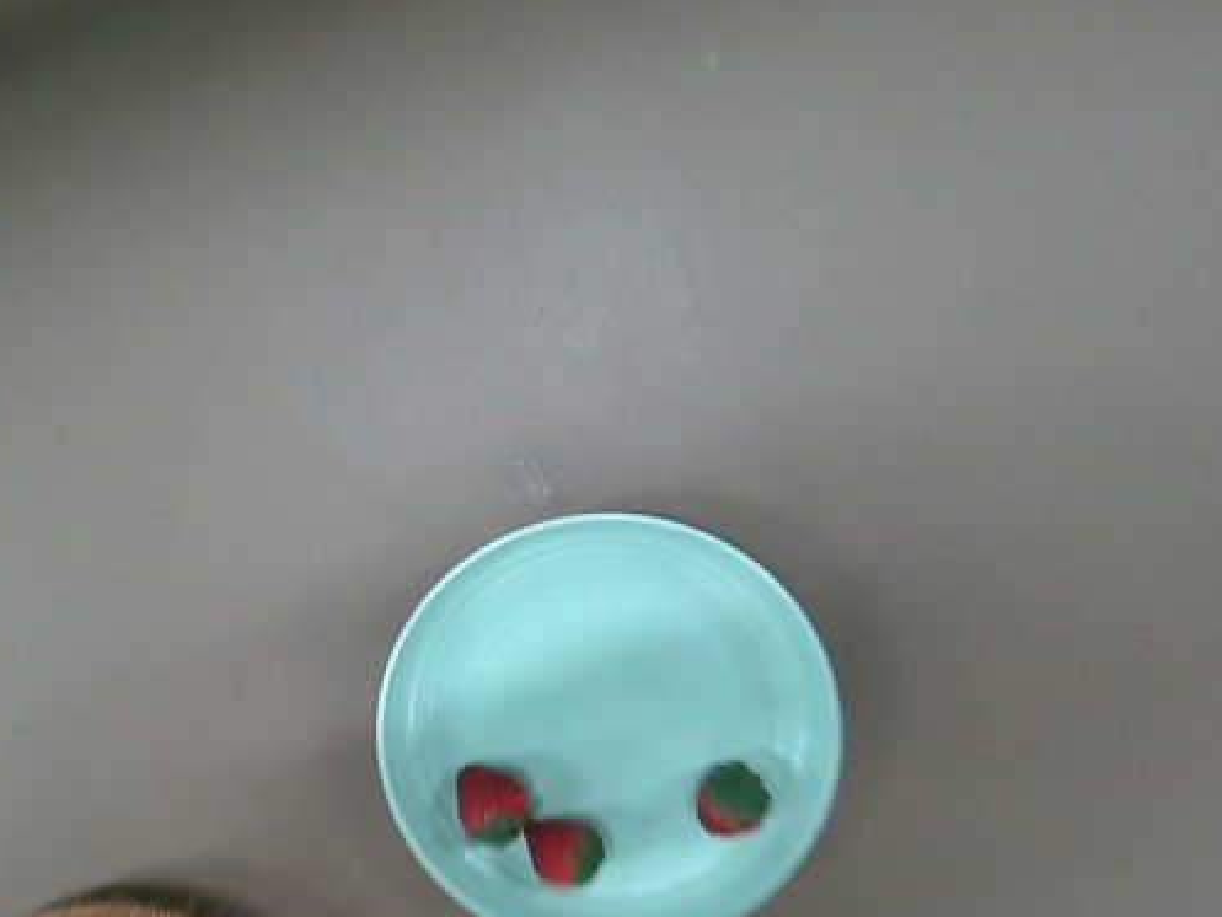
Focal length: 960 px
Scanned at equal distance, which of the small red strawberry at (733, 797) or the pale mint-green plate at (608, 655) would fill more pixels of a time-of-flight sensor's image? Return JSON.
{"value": "the pale mint-green plate"}
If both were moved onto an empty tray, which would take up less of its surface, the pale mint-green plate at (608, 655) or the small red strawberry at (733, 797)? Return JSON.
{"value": "the small red strawberry"}
